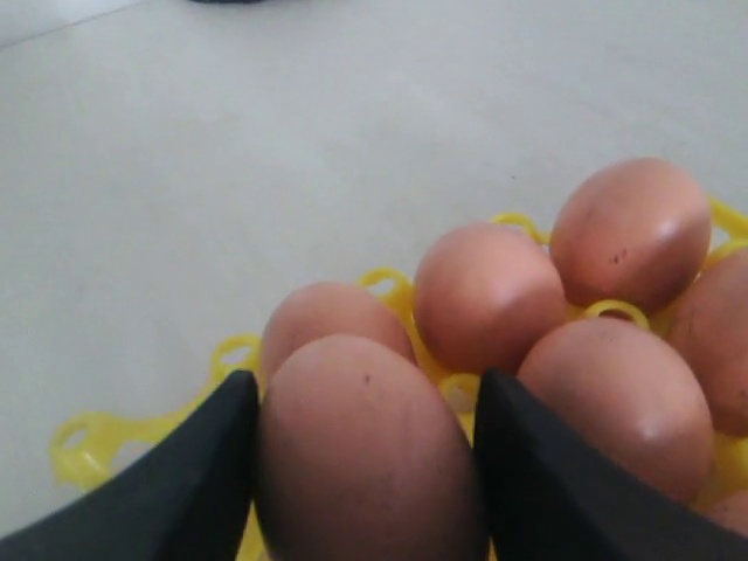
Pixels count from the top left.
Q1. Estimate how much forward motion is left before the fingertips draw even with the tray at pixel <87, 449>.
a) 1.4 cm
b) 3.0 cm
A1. b) 3.0 cm

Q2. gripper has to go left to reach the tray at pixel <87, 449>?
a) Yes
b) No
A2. a) Yes

